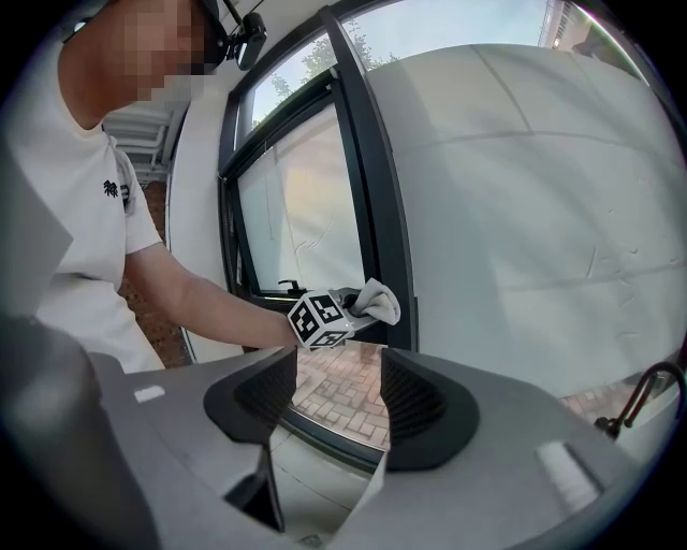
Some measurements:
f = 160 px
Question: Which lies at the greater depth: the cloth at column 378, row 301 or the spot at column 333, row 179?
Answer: the spot at column 333, row 179

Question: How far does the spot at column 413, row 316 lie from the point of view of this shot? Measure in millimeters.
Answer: 362 mm

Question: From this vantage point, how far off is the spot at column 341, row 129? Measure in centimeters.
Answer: 36.3 cm

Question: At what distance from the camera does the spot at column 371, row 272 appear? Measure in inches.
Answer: 14.8 in

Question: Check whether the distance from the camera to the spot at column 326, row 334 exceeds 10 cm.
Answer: yes

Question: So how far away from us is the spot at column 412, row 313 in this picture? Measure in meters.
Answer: 0.355 m

